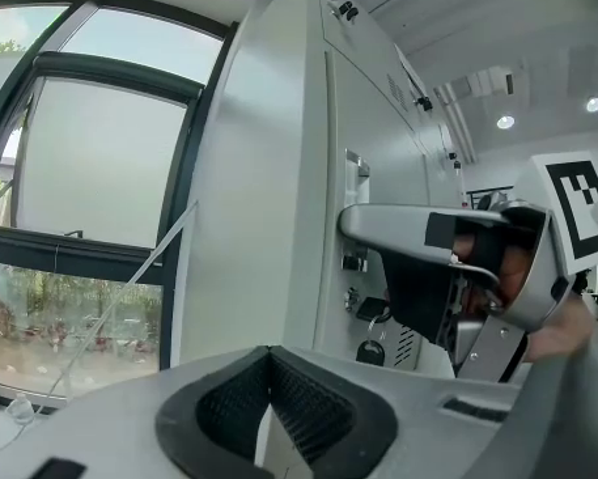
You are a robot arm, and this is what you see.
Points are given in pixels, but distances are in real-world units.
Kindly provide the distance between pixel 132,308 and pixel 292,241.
about 92.3 cm
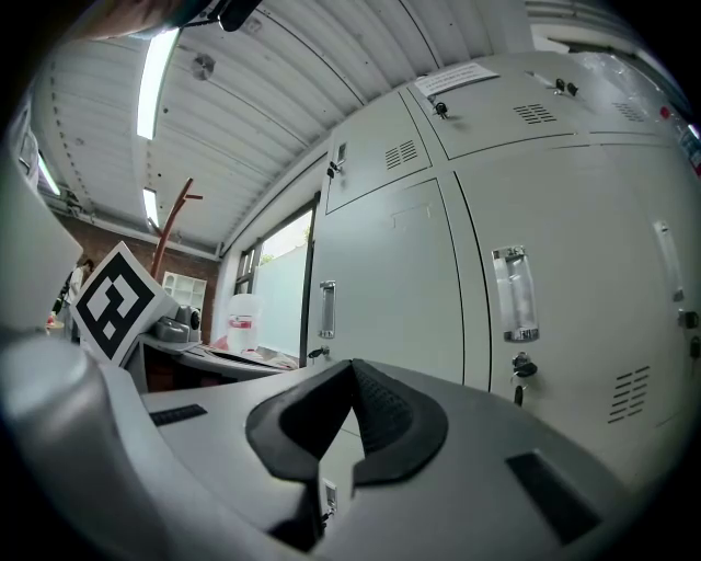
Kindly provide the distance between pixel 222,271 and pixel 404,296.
about 438.1 cm
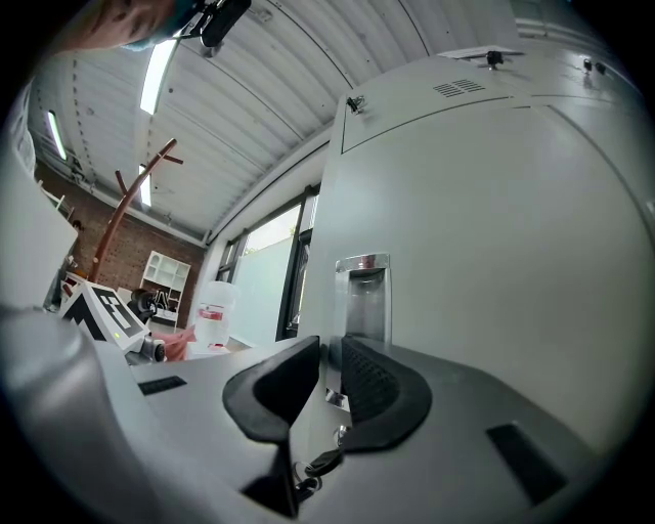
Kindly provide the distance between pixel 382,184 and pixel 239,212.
about 288.2 cm
